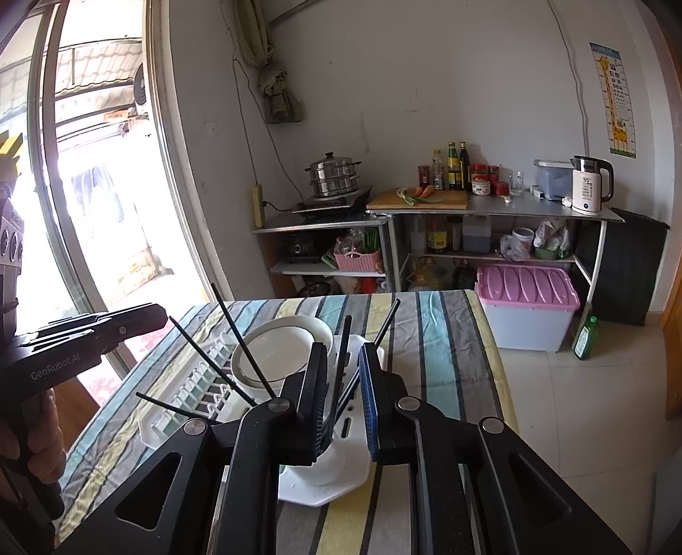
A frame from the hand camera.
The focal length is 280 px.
### Using depth, how far is the white utensil cup @ column 327, row 468 from the spot at pixel column 328, row 223? A rough figure will do. Reply in plain English.
The vector from the white utensil cup @ column 327, row 468 to the spot at pixel column 328, row 223 has a length of 110 cm.

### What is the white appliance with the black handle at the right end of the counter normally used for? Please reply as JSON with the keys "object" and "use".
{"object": "electric kettle", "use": "boiling water"}

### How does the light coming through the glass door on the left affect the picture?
The daylight outside is so bright that much of the view through the door is washed out.

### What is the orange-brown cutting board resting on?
The cutting board is resting on the metal-topped counter against the back wall.

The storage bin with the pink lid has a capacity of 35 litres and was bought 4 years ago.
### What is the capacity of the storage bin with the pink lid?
35 litres

